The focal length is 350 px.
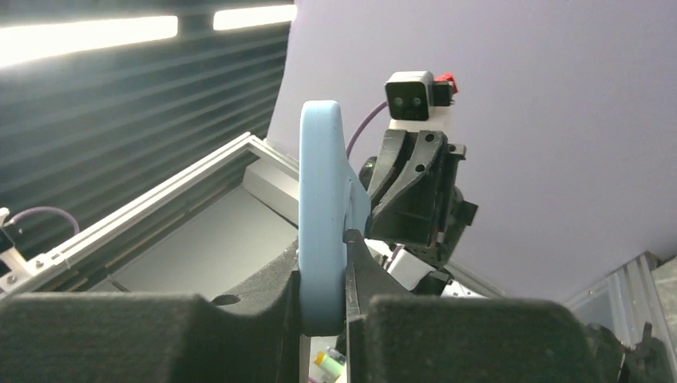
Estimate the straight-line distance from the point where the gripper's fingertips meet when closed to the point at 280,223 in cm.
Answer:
363.5

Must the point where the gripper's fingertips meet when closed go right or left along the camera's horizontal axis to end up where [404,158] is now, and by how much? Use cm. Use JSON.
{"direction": "right", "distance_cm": 5.8}

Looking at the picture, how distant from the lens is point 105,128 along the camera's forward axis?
6.571ft

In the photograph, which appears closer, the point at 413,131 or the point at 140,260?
the point at 413,131

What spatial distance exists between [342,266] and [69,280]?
136.96 inches

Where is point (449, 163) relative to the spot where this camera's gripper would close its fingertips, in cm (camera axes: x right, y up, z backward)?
(9.6, 4.2, -14.9)

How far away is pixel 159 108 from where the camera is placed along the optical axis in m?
2.255

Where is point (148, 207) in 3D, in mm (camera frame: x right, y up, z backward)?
(-415, -38, -730)

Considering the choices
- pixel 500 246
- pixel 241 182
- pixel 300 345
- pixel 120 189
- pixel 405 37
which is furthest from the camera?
pixel 241 182

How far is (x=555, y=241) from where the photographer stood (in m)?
0.753

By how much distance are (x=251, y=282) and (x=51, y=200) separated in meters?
2.515

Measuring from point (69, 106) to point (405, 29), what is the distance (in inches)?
74.37

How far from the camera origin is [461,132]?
2.382ft

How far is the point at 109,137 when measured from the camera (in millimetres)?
2067

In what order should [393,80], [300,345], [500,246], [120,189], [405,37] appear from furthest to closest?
[120,189] > [500,246] > [405,37] > [393,80] > [300,345]

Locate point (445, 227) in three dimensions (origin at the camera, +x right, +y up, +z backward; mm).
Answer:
(86, -32, -296)

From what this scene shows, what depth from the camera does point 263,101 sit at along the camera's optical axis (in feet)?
10.726

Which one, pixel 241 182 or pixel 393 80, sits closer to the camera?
pixel 393 80

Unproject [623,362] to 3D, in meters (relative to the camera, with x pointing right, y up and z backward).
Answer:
(0.413, -0.256, -0.507)

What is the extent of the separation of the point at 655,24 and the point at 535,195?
1.110ft

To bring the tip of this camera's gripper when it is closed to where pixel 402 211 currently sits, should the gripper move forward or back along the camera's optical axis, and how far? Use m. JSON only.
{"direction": "forward", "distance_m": 0.127}

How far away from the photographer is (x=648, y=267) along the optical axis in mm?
652

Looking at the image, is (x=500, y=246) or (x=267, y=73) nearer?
(x=500, y=246)

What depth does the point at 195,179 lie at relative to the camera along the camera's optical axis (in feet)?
2.725

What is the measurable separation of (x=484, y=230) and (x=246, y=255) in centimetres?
284.5

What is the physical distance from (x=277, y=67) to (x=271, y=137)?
239.1cm

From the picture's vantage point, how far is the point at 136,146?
2265 mm
